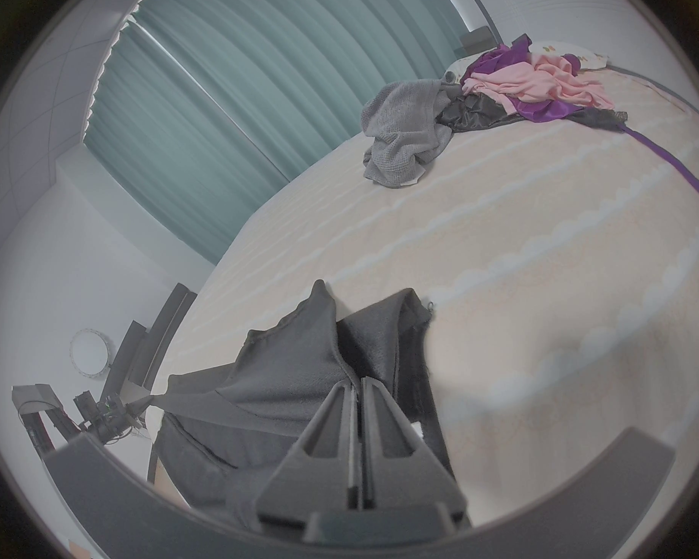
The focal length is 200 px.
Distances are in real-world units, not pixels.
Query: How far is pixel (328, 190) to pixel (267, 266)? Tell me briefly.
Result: Close to 9.2 inches.
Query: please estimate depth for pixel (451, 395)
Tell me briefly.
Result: I'd say 3.6 inches.
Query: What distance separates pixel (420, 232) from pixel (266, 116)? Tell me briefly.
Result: 64.8 inches
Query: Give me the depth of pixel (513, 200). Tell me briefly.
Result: Roughly 5.4 inches from the viewpoint.
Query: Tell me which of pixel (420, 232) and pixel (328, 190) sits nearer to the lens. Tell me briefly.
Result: Closer: pixel (420, 232)
